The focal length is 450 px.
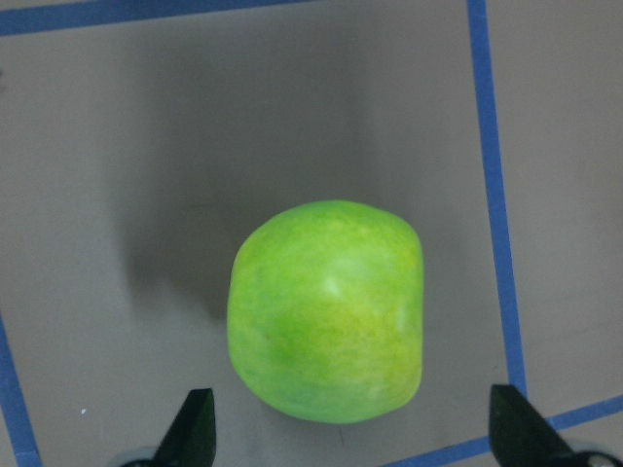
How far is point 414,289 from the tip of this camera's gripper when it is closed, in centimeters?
4.5

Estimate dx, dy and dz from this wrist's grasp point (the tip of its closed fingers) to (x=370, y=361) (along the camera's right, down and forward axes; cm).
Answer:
(0.7, -1.4, -0.6)

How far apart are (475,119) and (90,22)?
0.559 ft

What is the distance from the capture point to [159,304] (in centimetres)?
19.6

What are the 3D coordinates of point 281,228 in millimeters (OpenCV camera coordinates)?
(-12, -3, 162)

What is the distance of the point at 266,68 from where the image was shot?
19.2cm

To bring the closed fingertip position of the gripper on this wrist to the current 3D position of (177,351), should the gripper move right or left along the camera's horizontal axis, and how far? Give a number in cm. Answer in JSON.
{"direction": "left", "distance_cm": 7.3}

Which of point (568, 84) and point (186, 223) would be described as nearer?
point (186, 223)

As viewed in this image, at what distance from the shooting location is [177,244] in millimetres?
194

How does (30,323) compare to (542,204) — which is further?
(542,204)

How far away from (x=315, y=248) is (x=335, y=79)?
0.281 ft

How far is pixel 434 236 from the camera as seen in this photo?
21.5cm

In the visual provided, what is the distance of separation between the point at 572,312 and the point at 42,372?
253mm

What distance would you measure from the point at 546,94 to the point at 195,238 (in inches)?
7.03

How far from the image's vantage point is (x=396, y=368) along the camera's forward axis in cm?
16.1

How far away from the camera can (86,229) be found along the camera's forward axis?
7.36 inches

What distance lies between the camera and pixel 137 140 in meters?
0.19

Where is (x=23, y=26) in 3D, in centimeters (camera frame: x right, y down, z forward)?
(-11.3, -8.1, 17.4)

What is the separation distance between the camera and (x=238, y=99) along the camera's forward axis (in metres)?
0.19

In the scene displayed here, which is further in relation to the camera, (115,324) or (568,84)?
(568,84)

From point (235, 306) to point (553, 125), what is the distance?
0.573 ft

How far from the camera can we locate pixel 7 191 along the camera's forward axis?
0.18m

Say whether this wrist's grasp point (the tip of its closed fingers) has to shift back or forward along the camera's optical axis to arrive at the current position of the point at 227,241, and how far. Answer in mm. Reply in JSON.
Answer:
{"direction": "forward", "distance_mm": 37}

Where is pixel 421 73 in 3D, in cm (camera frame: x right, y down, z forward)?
(4.9, -7.3, 20.5)

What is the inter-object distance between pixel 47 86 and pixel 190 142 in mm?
58
